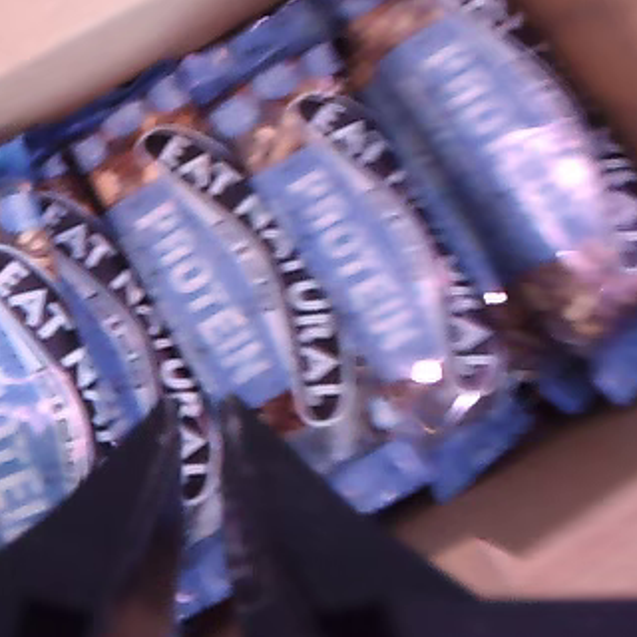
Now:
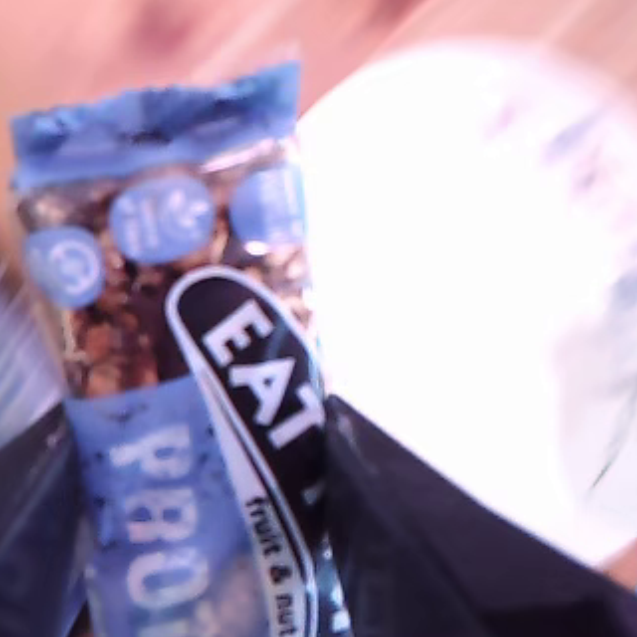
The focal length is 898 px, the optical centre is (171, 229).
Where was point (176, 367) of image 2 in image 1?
moved
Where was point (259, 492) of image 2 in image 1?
moved
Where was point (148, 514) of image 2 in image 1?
moved
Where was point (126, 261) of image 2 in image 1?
moved
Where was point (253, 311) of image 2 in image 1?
moved
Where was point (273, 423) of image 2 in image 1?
moved
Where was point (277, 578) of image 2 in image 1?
moved
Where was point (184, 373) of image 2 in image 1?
moved
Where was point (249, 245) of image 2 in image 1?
moved
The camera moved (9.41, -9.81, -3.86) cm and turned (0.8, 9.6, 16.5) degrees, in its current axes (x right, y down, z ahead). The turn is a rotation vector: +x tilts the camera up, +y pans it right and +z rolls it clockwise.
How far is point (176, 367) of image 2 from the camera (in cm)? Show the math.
Same point in image 1: it moved, so can't triangulate
Depth by eye: about 10.8 cm
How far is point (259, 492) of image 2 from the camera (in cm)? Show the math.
Same point in image 1: it moved, so can't triangulate
Depth by eye: about 11.2 cm
